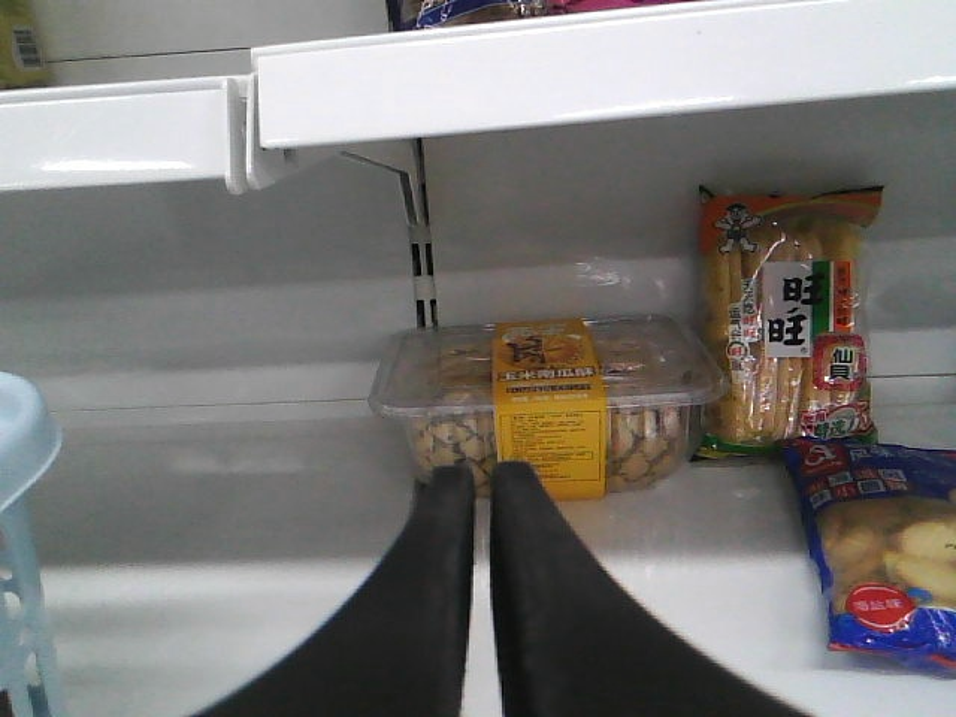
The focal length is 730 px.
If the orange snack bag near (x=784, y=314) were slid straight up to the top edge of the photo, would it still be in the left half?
no
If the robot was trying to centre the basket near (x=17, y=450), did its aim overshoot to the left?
no
